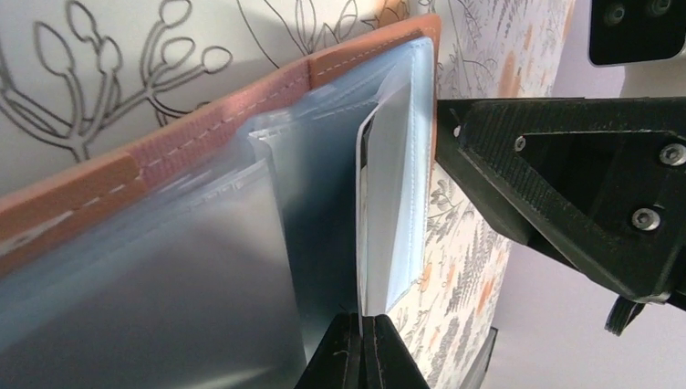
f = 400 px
3D dist the surface at 580,369 to the surface at 552,103 = 24.9 inches
the surface at 580,369 distance to camera = 23.1 inches
estimated 3D distance, the surface at 420,341 to the surface at 373,387 = 7.2 inches
the surface at 527,60–the surface at 306,53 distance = 10.9 inches
camera range to the surface at 306,53 = 3.3 inches
distance camera to the surface at 527,60 = 11.9 inches
estimated depth of the surface at 542,387 = 24.5 inches
excess range of the surface at 420,341 relative to the surface at 552,103 = 4.7 inches
